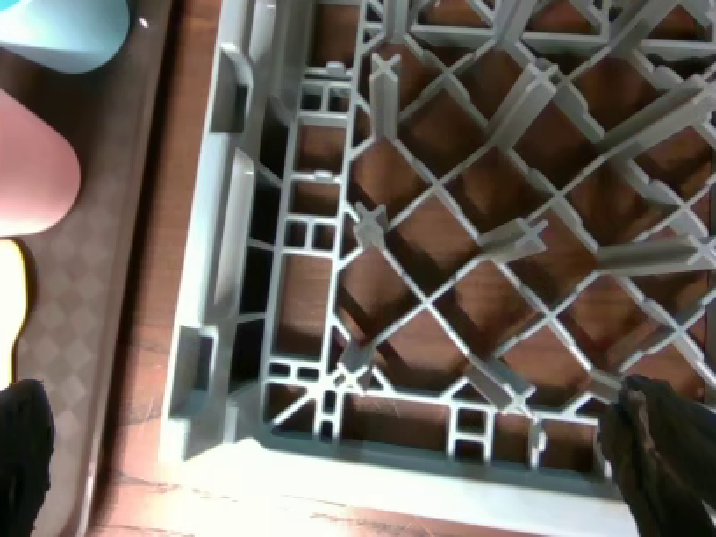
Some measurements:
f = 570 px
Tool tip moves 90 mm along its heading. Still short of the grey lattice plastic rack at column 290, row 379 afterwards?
yes
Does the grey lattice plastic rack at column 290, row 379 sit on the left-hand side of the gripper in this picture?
yes
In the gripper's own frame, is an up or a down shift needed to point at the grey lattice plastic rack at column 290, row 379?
down
